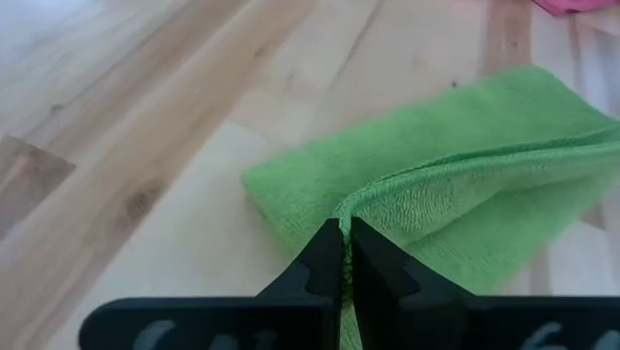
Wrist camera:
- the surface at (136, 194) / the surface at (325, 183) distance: 9.0 centimetres
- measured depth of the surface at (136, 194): 15.1 centimetres
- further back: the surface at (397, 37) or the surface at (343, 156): the surface at (397, 37)
